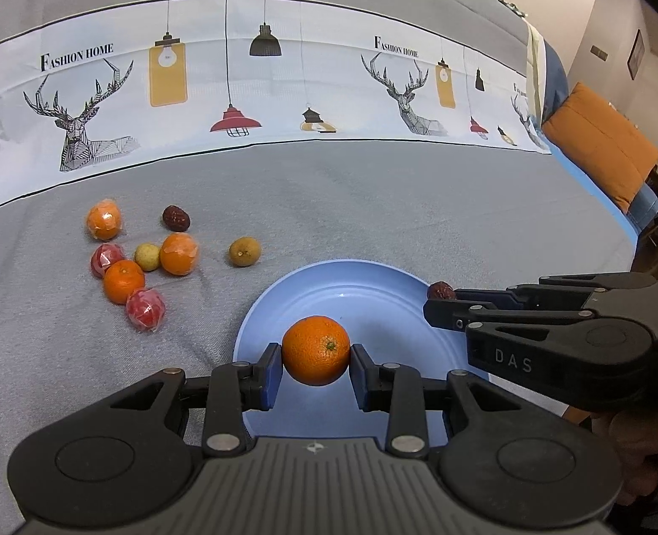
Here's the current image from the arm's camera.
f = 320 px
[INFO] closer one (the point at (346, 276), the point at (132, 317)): the point at (132, 317)
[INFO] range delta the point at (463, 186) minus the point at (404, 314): 20.7 cm
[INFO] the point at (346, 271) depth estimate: 27.6 cm
